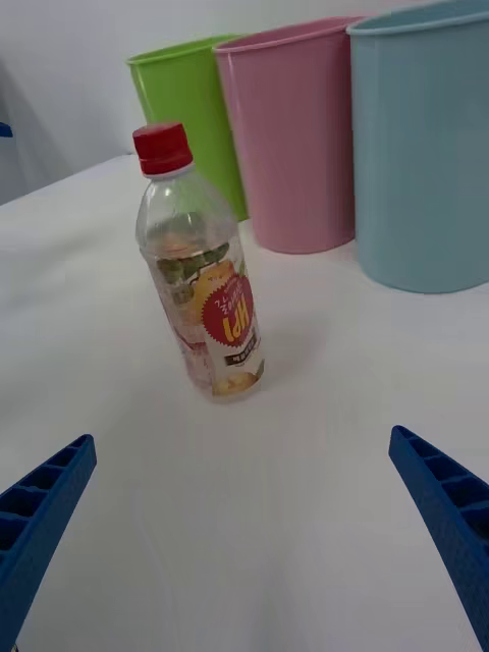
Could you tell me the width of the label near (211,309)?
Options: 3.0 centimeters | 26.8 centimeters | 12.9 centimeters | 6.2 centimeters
6.2 centimeters
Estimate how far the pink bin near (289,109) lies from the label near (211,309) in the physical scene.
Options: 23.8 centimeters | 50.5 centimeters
23.8 centimeters
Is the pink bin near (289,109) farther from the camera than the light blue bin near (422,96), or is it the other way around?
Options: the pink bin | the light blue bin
the pink bin
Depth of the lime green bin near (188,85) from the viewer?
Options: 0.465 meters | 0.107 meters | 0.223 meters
0.465 meters
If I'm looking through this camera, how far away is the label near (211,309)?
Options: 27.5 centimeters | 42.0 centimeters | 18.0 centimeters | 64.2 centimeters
27.5 centimeters
